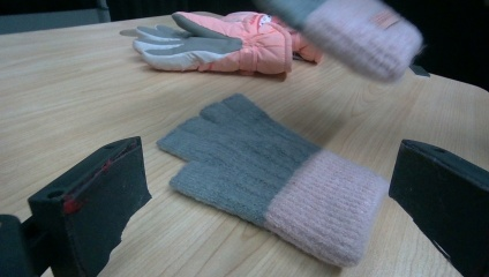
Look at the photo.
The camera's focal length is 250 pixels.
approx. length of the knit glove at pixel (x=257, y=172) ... 15 centimeters.
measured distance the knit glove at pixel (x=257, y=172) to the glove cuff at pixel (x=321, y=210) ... 5 centimeters.
